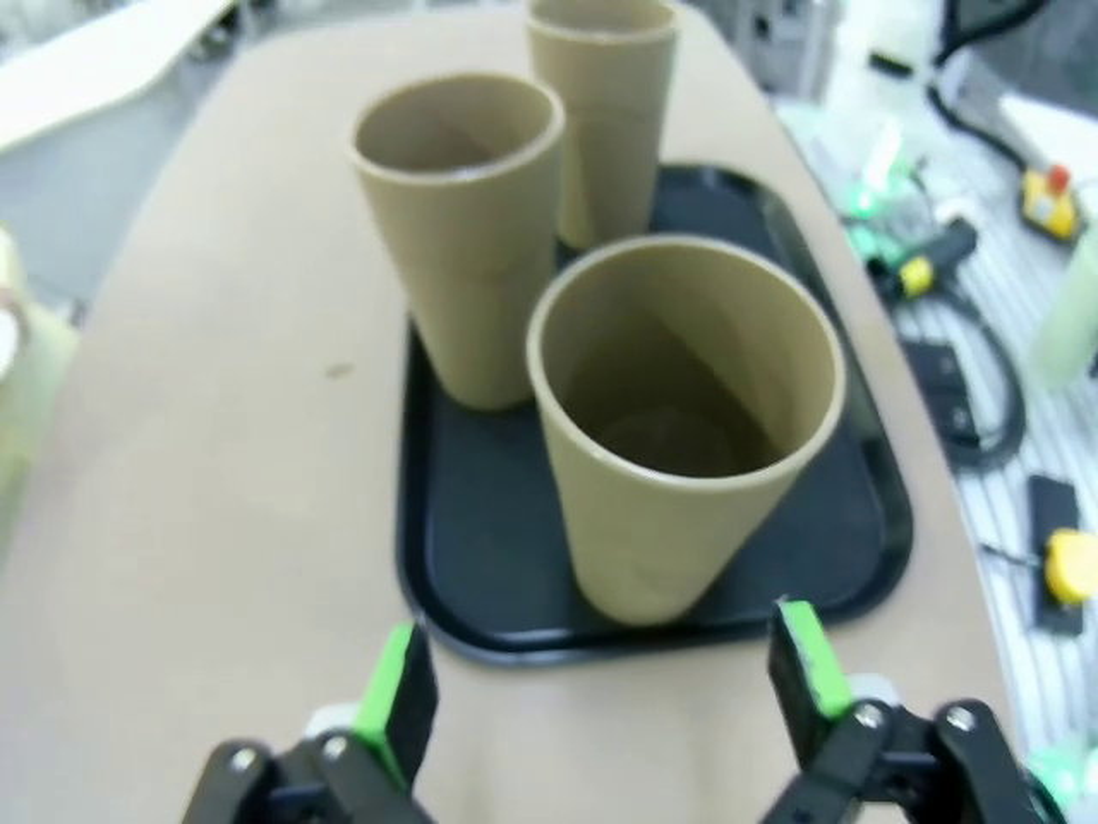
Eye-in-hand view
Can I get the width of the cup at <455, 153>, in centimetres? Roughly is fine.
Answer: 7 cm.
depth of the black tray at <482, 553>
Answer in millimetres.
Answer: 301 mm.
